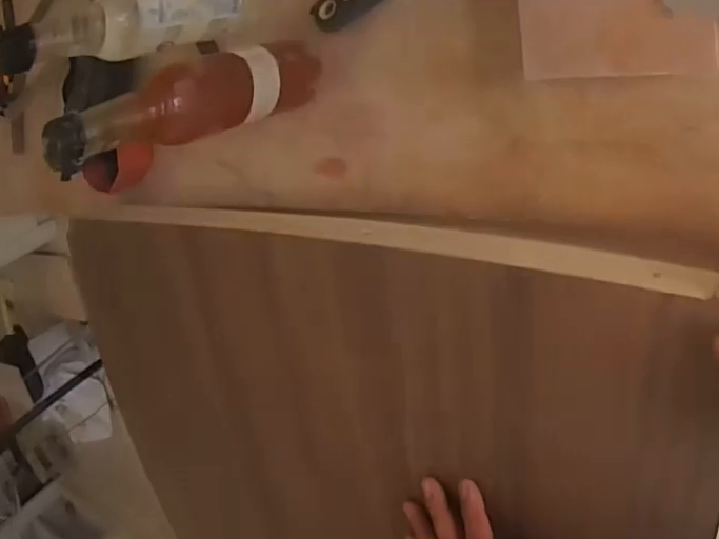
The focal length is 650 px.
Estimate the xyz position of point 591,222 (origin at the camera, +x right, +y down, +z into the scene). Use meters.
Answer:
(0.147, -0.032, 0.398)

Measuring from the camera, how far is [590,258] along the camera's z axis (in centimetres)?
34.5

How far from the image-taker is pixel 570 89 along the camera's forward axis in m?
0.37

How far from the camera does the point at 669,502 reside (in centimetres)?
34.7

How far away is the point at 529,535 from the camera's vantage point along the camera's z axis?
0.44 meters

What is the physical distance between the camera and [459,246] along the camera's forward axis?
386 mm

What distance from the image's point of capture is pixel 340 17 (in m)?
0.43

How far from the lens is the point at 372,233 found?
433mm

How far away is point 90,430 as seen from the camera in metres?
2.68

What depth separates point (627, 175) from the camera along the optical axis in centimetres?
37.0
